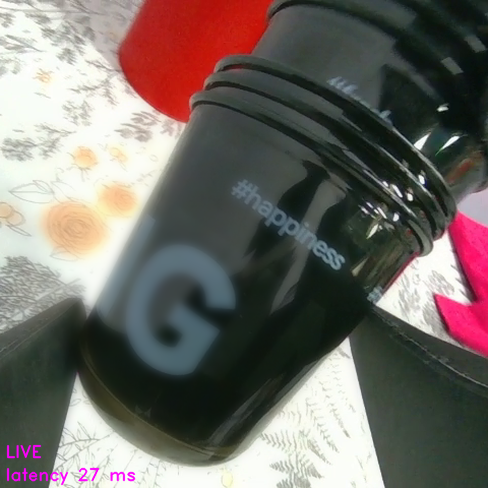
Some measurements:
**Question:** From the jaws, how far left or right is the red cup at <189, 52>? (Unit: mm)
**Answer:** 26mm left

